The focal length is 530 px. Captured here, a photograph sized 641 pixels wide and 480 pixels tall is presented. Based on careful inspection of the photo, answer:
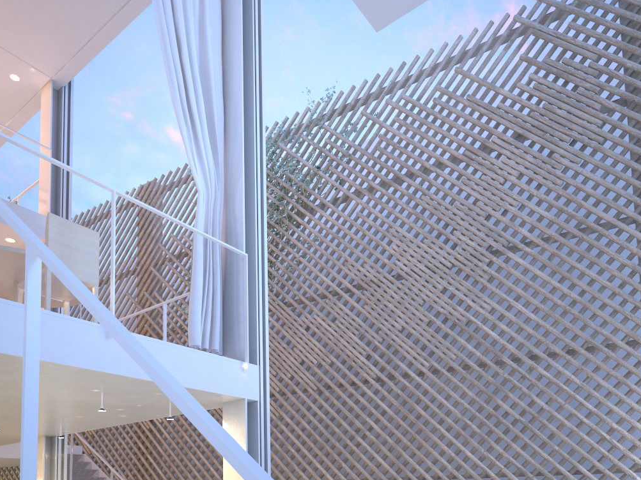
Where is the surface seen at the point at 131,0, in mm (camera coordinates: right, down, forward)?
(-1119, -1304, 3878)

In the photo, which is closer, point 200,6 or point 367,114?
point 200,6

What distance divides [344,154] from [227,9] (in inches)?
73.0

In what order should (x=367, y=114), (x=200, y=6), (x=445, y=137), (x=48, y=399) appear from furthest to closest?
(x=367, y=114) > (x=445, y=137) > (x=200, y=6) > (x=48, y=399)

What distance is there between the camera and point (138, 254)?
19.7 ft

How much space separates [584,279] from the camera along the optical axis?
4.51m

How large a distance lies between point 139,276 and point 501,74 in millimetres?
3779

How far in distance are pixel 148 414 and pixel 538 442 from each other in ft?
10.6

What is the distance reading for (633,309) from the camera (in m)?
3.30

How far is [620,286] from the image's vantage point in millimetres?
3397

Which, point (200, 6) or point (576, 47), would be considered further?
point (576, 47)

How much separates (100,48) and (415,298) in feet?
8.70

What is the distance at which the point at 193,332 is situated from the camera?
90.1 inches

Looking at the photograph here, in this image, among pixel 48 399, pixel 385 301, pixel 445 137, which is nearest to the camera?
pixel 48 399

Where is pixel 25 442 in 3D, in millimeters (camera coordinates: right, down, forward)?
(-356, 229, 593)

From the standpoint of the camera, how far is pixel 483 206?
4.03 meters

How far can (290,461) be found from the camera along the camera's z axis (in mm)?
4005

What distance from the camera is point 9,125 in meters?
4.76

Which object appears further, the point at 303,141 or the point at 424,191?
the point at 303,141

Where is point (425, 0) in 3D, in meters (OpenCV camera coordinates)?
(0.67, -1.42, 4.22)

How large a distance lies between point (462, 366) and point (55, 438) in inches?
112

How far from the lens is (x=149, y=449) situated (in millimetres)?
4853

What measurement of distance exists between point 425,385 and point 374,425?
19.2 inches
